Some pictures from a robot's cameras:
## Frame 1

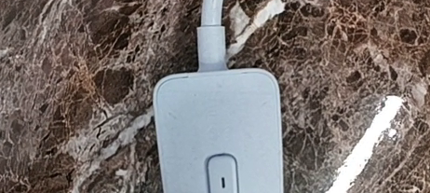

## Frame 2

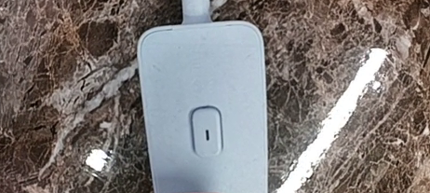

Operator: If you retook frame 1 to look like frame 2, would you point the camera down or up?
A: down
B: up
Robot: A: down
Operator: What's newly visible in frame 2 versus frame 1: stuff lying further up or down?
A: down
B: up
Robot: A: down
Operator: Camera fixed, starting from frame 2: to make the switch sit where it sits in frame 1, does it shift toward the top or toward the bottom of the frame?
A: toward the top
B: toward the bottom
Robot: B: toward the bottom
